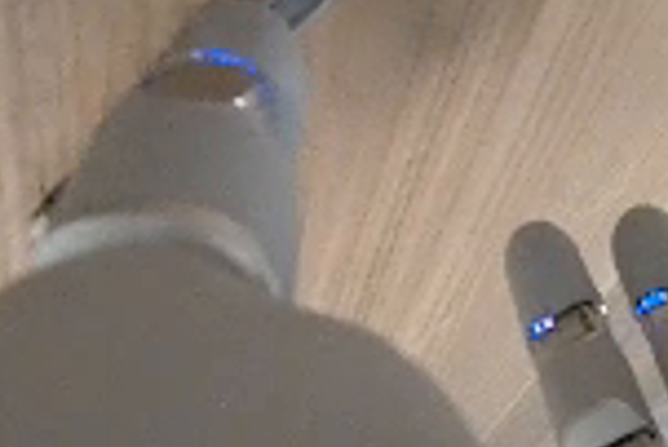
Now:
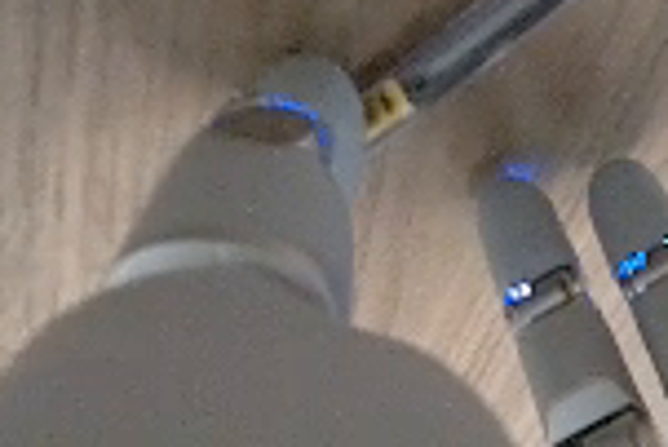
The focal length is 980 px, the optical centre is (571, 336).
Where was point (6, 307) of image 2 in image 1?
out of view
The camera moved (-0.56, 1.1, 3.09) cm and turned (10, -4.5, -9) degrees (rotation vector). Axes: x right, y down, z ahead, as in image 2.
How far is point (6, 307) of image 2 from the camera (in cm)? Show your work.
Match in image 1: out of view, so can't triangulate
Depth by eye ~ 16.0 cm
